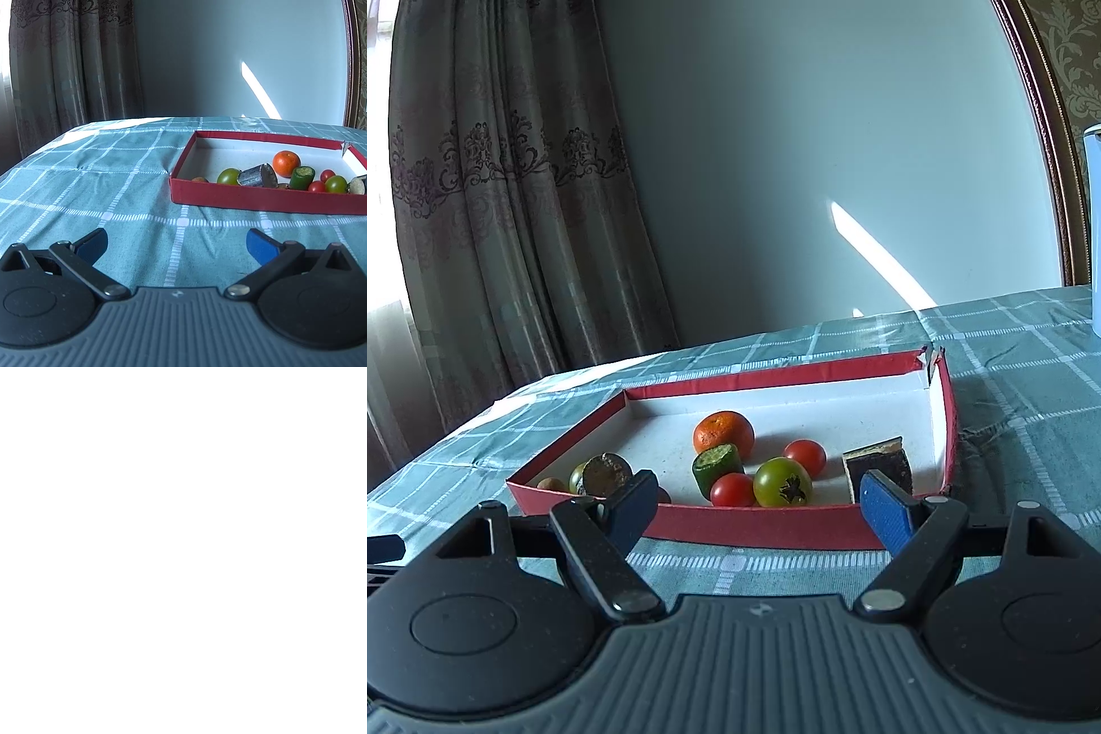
Q: Estimate how far from the lens the orange mandarin at <723, 434> is.
1: 300 mm 2: 532 mm 3: 1667 mm 4: 941 mm
A: 1
Q: From the camera, how far is the spot at pixel <532, 319>?
1: 585 mm 2: 1000 mm
A: 2
Q: depth from camera for the shallow red box at <765, 528>
1: 203 mm 2: 820 mm 3: 101 mm 4: 408 mm
A: 1
Q: Camera-to-spot at pixel <477, 387> range?
1: 2332 mm 2: 957 mm 3: 1494 mm 4: 3641 mm
A: 2
Q: Let me know whether the spot at pixel <641, 309> is farther from the camera than 900 mm.
1: No 2: Yes
A: 2
Q: The spot at pixel <532, 222> or the spot at pixel <592, 106>: which one is farther away from the camera?
1: the spot at pixel <592, 106> 2: the spot at pixel <532, 222>
A: 1
Q: What distance separates the spot at pixel <982, 225> from the camera?
1: 1726 mm 2: 856 mm
A: 2
Q: How far away does the spot at pixel <895, 542> sit from the point where this was shot?
1: 26 mm 2: 62 mm 3: 40 mm 4: 96 mm
A: 4
